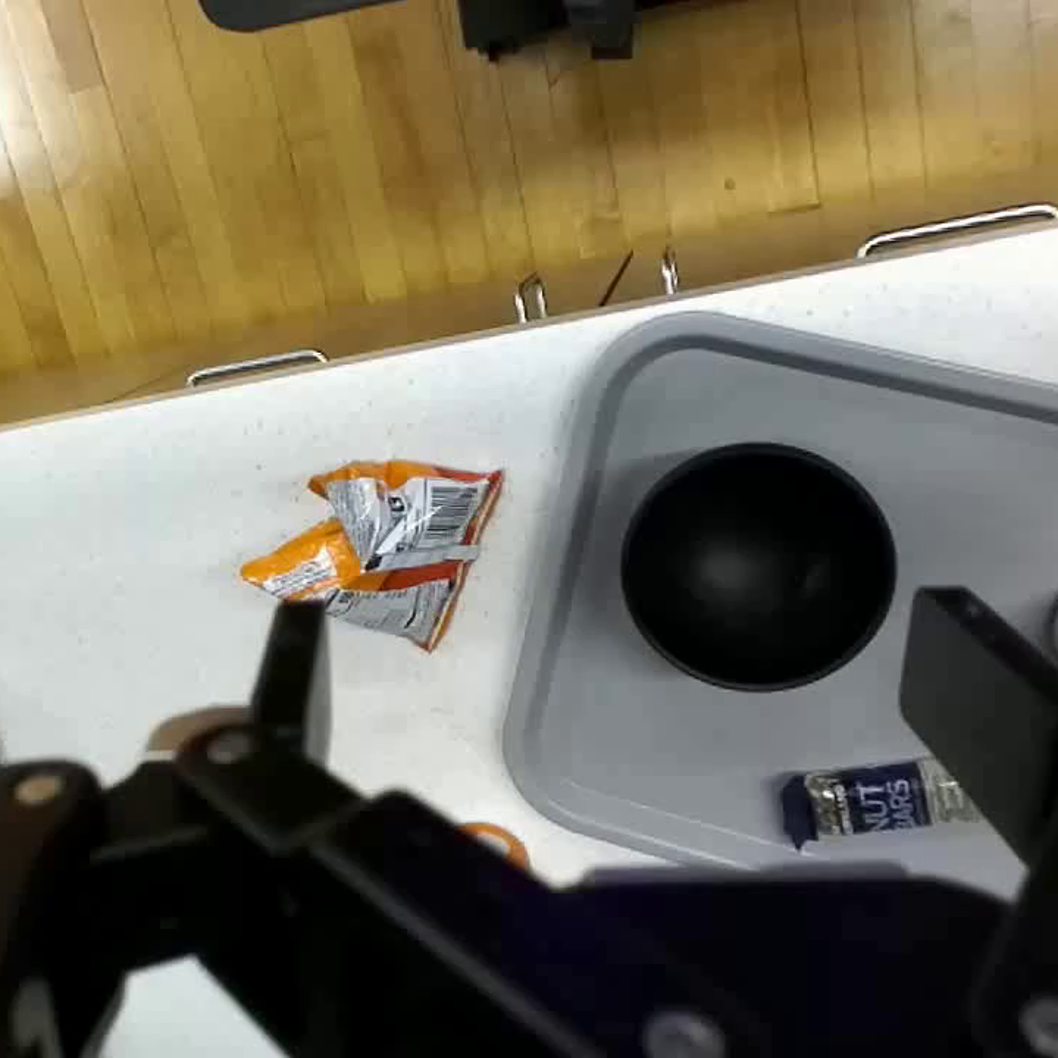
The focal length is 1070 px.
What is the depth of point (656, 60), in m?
1.290
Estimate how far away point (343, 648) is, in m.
0.640
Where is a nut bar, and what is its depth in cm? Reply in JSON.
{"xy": [870, 798], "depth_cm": 56.6}
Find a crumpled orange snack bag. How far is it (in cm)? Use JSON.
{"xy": [385, 542], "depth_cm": 55.2}
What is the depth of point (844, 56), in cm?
124.4
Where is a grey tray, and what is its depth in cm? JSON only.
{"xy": [562, 661], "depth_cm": 60.5}
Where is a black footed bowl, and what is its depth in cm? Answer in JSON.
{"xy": [758, 565], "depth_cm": 54.7}
